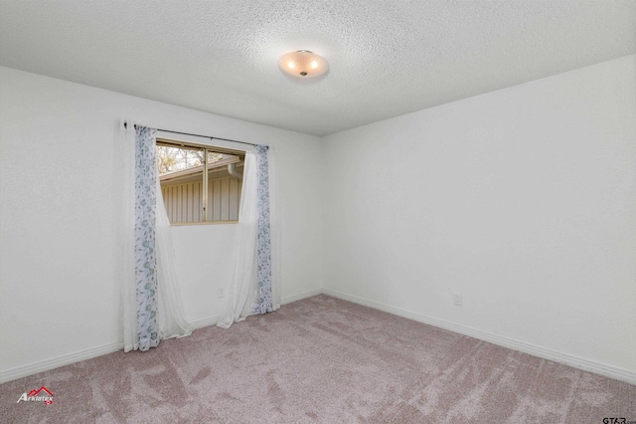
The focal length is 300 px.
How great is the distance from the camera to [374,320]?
347 cm

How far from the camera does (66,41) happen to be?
1979 millimetres

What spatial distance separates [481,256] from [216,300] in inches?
115

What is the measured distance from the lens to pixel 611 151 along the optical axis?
2.29 meters

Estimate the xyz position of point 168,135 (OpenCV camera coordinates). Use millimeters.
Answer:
(-1571, -799, 3145)

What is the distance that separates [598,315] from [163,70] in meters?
3.94

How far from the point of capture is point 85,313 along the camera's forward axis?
265 cm

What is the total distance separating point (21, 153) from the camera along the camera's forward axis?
2395mm

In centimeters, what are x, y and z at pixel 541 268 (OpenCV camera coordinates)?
(194, 49, 261)

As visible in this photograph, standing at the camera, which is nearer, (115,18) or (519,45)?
(115,18)

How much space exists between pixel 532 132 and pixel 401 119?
1.38 m

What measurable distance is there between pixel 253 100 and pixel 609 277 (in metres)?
3.41

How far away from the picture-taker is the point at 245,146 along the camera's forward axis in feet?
12.3

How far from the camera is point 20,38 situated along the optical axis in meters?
1.93

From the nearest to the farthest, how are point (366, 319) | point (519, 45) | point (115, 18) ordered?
point (115, 18) → point (519, 45) → point (366, 319)

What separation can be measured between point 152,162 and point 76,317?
152cm

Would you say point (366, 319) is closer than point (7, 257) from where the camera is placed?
No

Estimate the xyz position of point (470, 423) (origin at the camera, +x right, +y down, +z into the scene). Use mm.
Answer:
(920, 1273, 1805)

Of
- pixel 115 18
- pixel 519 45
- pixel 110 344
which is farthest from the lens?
pixel 110 344

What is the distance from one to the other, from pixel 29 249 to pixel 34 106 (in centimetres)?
116

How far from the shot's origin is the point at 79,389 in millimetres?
2172

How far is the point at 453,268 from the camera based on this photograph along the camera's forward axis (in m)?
3.18

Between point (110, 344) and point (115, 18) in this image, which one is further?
point (110, 344)
